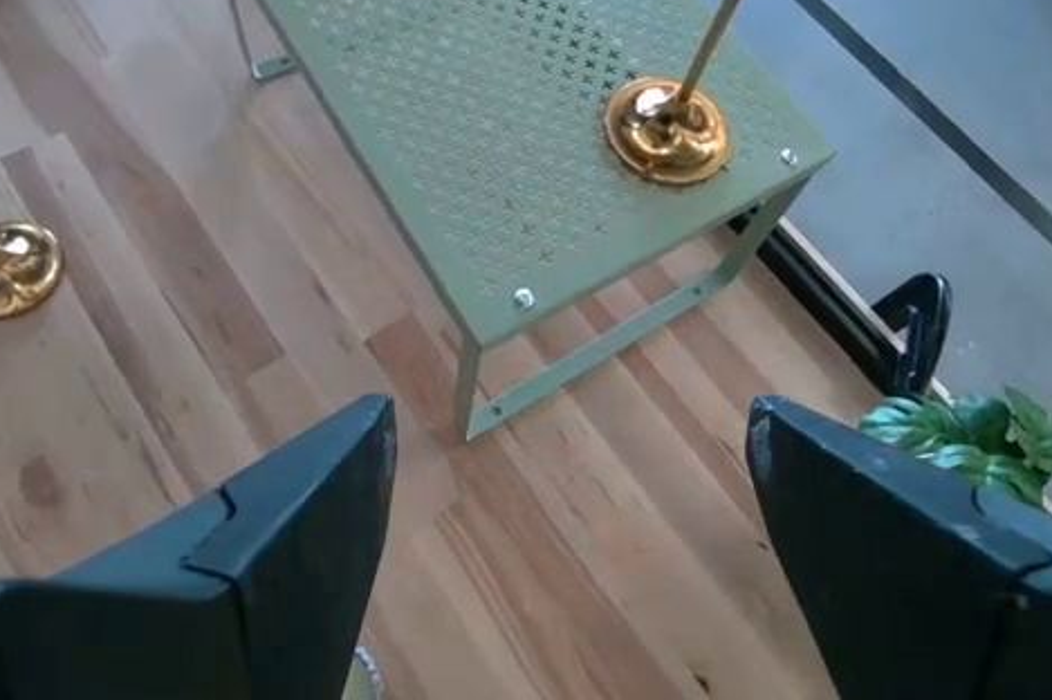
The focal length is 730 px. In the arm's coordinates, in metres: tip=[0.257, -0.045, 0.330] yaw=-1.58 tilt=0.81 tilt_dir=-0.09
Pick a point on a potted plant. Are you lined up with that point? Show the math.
Potted plant: pixel (999, 440)
Spot straight below the gripper: (479, 587)
Error right in the picture ≈ 0.262 m
Error up in the picture ≈ 0.065 m
Picture right, in the arm's axes = (cos(yaw), sin(yaw)) = (cos(-1.58), sin(-1.58)) = (-0.009, -1.000)
Picture up, in the arm's axes = (-sin(yaw), cos(yaw)) = (1.000, -0.009)
Move = error right × picture right + error up × picture up = 0.262 × (-0.009, -1.000) + 0.065 × (1.000, -0.009) = (0.063, -0.263) m
Target = tip + move = (0.257, -0.045) + (0.063, -0.263) = (0.320, -0.308) m
Distance to move = √(0.063² + (-0.263)²) = 0.270 m
Lined up (within 0.02 m)? 0.270 ≥ 0.02, so no
